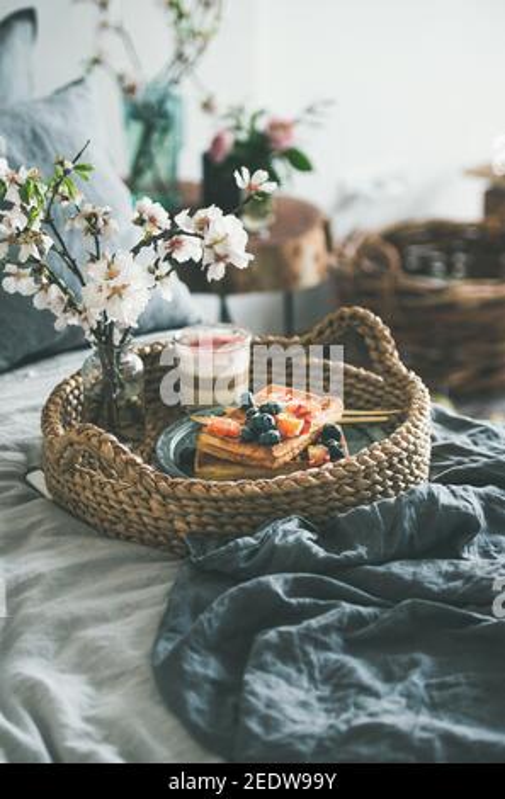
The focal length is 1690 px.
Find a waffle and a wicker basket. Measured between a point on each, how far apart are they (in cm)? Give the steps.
Waffle: at (279, 449), depth ≈ 169.5 cm
Wicker basket: at (243, 502), depth ≈ 161.3 cm
Difference in the image plane ≈ 6.0 cm
Depth difference = 169.5 − 161.3 = 8.2 cm
Straight-line distance = √(difference in the image plane² + depth difference²) = √(6.0² + 8.2²) = 10.2 cm
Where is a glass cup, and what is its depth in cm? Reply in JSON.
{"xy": [213, 364], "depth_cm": 186.4}
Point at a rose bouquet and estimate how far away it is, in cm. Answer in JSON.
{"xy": [255, 155], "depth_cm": 251.3}
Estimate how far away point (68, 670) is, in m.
1.50
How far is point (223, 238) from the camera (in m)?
1.70
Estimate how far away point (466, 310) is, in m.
2.77
